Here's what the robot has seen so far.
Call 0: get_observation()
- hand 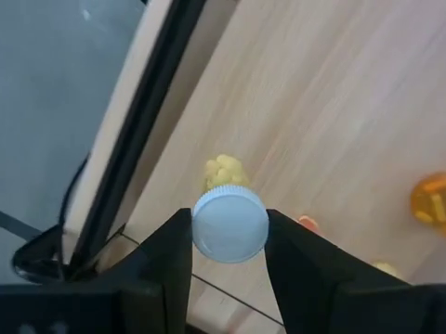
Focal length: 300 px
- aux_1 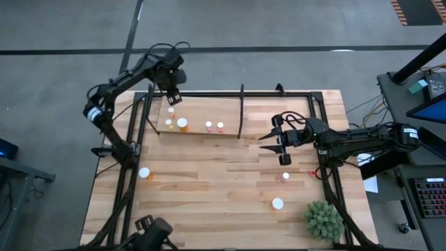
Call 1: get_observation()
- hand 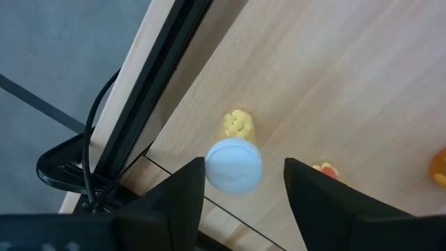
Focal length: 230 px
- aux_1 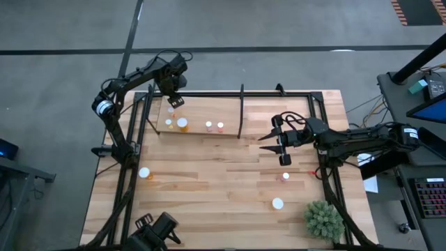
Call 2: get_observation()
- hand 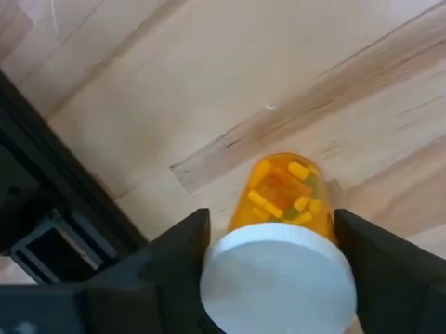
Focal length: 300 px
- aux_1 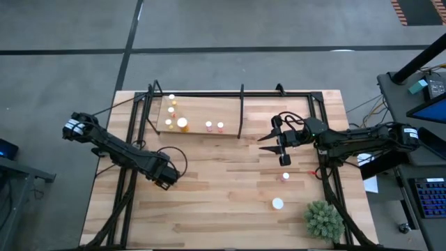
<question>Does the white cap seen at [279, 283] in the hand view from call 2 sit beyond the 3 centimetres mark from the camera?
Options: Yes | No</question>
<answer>Yes</answer>
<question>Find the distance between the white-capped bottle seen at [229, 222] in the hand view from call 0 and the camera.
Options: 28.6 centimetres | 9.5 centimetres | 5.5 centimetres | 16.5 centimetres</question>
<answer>9.5 centimetres</answer>
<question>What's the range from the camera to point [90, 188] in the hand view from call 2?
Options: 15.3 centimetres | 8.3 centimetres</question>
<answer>15.3 centimetres</answer>
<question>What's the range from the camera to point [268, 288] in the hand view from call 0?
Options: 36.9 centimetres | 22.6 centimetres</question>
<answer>22.6 centimetres</answer>
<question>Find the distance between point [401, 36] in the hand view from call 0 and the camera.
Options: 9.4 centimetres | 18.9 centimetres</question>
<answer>18.9 centimetres</answer>
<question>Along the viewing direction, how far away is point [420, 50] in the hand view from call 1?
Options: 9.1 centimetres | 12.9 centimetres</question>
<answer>12.9 centimetres</answer>
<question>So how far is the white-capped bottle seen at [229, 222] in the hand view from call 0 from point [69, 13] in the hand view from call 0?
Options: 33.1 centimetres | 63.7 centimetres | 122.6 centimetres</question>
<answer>122.6 centimetres</answer>
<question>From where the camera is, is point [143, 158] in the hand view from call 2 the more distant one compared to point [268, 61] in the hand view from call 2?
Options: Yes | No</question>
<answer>Yes</answer>
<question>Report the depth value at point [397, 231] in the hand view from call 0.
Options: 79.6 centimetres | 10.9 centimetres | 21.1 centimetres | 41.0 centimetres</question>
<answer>21.1 centimetres</answer>
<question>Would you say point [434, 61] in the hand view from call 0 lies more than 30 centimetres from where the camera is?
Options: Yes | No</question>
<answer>No</answer>
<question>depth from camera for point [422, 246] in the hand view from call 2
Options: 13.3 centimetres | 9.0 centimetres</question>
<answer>13.3 centimetres</answer>
